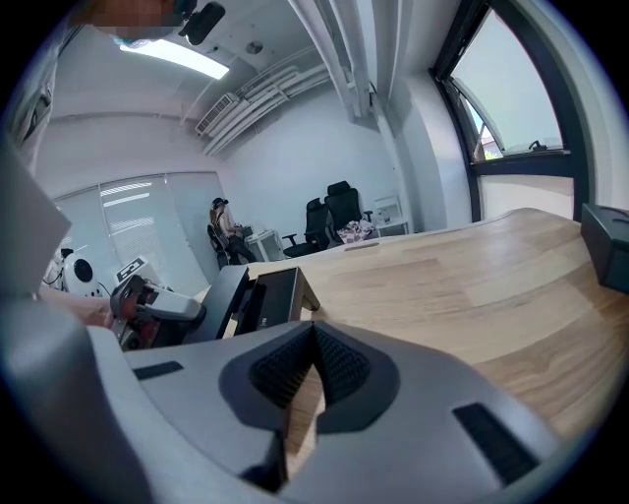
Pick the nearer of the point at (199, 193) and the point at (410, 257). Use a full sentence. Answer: The nearer to the camera, of the point at (199, 193) and the point at (410, 257), is the point at (410, 257).
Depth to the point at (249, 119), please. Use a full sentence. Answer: The camera is separated from the point at (249, 119) by 6.3 feet.
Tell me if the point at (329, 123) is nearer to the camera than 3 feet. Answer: no
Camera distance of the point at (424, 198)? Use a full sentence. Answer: Measured from the camera, the point at (424, 198) is 4.8 feet away.
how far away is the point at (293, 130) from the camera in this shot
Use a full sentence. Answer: From the look of it, the point at (293, 130) is 7.0 feet from the camera.
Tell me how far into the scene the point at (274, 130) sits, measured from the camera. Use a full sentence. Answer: From where the picture was taken, the point at (274, 130) is about 7.3 feet away.
